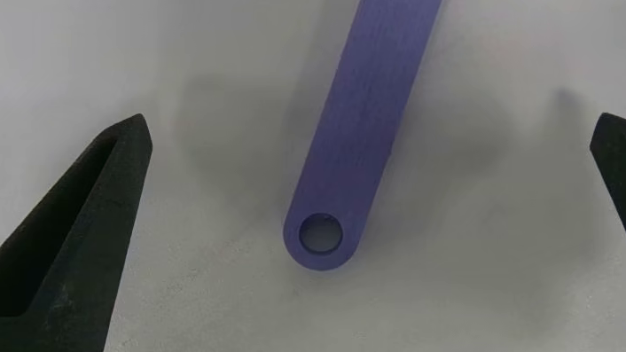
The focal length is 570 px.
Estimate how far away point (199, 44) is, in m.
0.141
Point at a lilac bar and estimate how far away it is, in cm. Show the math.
Location: (373, 89)
Edges: (335, 77), (407, 101)
Apparent size = √((407 - 335)² + (101 - 77)²) = 76 px
True size ≈ 1.8 cm
Depth = focal length · true size / apparent size = 570 · 1.8 / 76 = 13.5 cm
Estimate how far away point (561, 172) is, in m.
0.142
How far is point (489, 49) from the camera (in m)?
0.142
